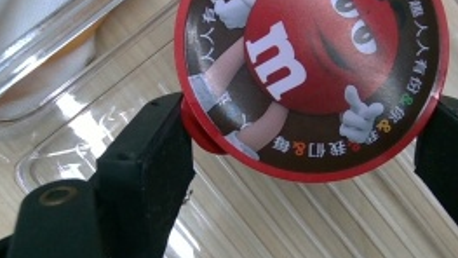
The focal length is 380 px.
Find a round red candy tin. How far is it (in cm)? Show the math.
Location: (310, 47)
Edge pixels: (176, 44), (446, 44)
Apparent size = 446 − 176 = 270 px
True size ≈ 5.6 cm
Distance from the camera = focal length × true size / apparent size = 380 × 5.6 / 270 = 7.9 cm
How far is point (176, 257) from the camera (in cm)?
16.0
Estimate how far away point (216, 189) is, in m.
0.162
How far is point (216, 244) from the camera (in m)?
0.162
